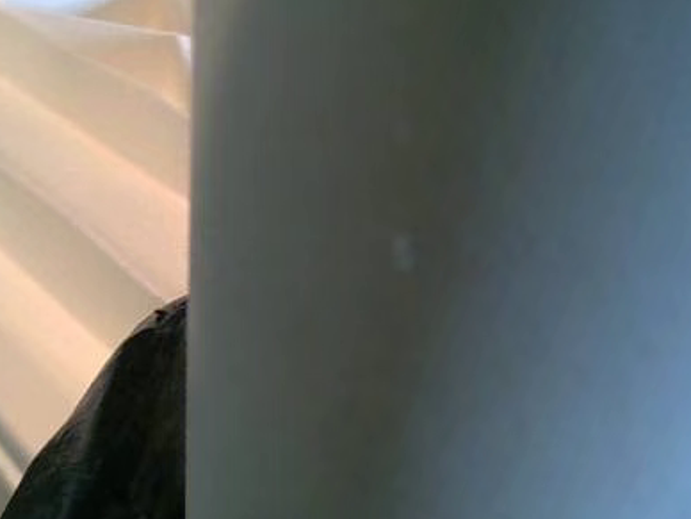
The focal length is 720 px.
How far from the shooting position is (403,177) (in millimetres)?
50

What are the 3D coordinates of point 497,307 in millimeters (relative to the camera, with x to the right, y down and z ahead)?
(11, 3, 52)

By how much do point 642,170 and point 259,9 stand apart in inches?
1.12

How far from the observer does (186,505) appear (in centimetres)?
6.1

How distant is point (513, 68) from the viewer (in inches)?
1.82

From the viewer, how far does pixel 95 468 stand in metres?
0.06

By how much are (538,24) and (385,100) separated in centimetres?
1.1

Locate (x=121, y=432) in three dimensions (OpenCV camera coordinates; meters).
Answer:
(-0.019, 0.015, 0.062)

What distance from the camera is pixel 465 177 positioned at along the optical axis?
4.9 centimetres

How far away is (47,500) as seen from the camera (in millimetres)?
57

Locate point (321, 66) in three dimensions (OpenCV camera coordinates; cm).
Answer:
(-0.2, -1.4, 5.0)

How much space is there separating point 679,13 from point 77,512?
0.06 meters

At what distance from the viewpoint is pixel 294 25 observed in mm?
50

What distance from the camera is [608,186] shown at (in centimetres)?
4.8

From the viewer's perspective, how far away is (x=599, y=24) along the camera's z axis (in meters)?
0.04
